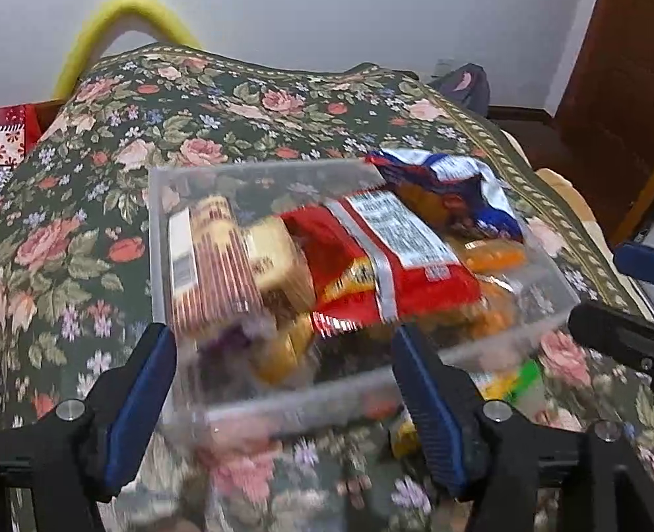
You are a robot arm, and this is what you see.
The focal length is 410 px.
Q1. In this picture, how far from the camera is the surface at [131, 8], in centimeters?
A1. approx. 99 cm

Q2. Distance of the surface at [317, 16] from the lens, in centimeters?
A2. approx. 124 cm

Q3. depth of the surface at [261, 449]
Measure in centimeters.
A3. approx. 21 cm

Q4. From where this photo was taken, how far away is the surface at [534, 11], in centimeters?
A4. approx. 147 cm

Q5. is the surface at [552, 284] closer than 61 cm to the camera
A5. yes

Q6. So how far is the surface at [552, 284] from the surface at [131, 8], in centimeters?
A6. approx. 134 cm

